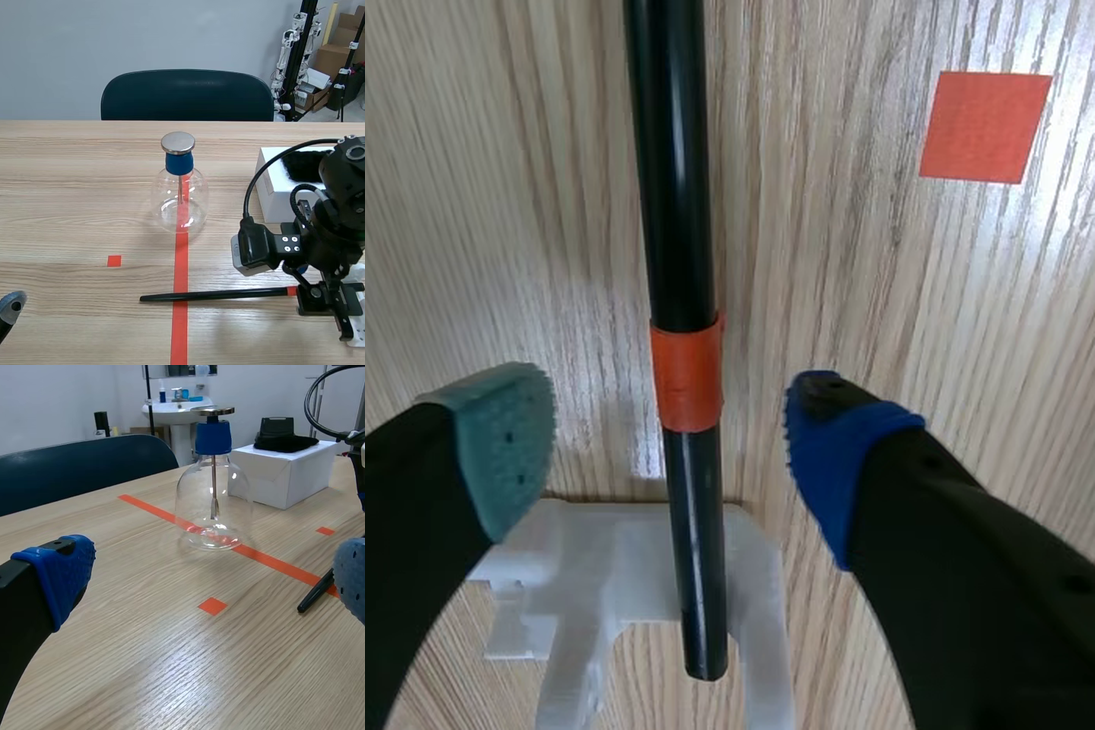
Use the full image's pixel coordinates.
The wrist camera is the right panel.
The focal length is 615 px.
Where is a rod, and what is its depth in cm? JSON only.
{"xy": [670, 189], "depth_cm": 9.7}
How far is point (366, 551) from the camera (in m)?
0.083
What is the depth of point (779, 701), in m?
0.139
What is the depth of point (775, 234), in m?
0.125
